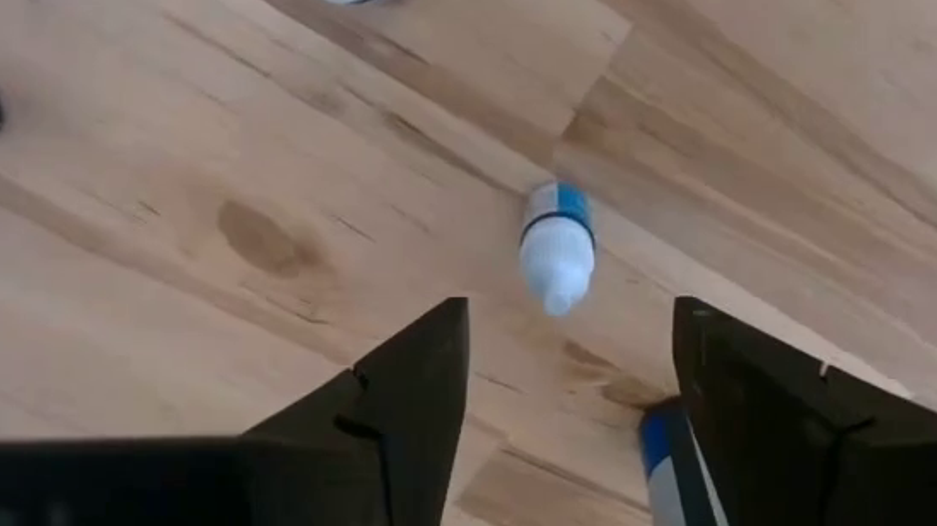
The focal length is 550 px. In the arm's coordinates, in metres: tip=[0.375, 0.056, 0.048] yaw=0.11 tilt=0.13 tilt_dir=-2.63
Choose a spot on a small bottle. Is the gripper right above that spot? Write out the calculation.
Small bottle: pixel (558, 238)
Where the gripper would land: (579, 288)
Error right in the image ≈ -0.005 m
Error up in the image ≈ 0.008 m
Image right, in the arm's axes = (cos(yaw), sin(yaw)) = (cos(0.11), sin(0.11)) = (0.994, 0.110)
Image up, in the arm's axes = (-sin(yaw), cos(yaw)) = (-0.110, 0.994)
Move = error right × image right + error up × image up = -0.005 × (0.994, 0.110) + 0.008 × (-0.110, 0.994) = (-0.006, 0.007) m
New position = tip + move = (0.375, 0.056) + (-0.006, 0.007) = (0.369, 0.063) m
Distance to move = √((-0.006)² + 0.007²) = 0.009 m
Lined up (within 0.02 m)? 0.009 < 0.02, so yes
